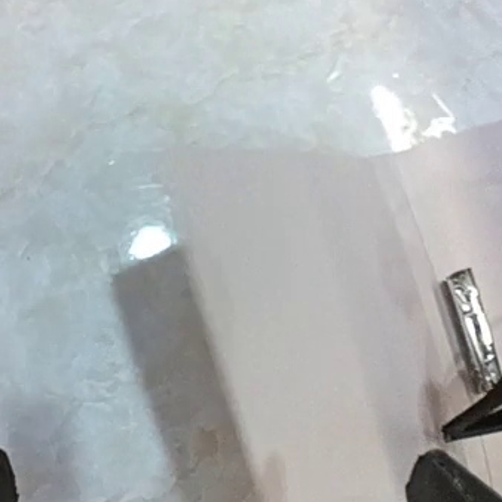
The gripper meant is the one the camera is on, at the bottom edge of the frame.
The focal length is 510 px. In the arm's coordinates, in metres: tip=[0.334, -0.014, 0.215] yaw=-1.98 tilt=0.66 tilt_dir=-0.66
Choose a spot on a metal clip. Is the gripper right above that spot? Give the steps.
Metal clip: at (473, 327)
Spot straight below the gripper: (143, 380)
Offset right in the image ≈ 0.248 m
Offset up in the image ≈ 0.028 m
Image right, in the arm's axes = (cos(yaw), sin(yaw)) = (cos(-1.98), sin(-1.98)) = (-0.398, -0.917)
Image up, in the arm's axes = (-sin(yaw), cos(yaw)) = (0.917, -0.398)
Move = offset right × image right + offset up × image up = 0.248 × (-0.398, -0.917) + 0.028 × (0.917, -0.398) = (-0.073, -0.239) m
Target = tip + move = (0.334, -0.014) + (-0.073, -0.239) = (0.261, -0.253) m
Distance to move = √((-0.073)² + (-0.239)²) = 0.250 m
Lined up (within 0.02 m)? 0.250 ≥ 0.02, so no
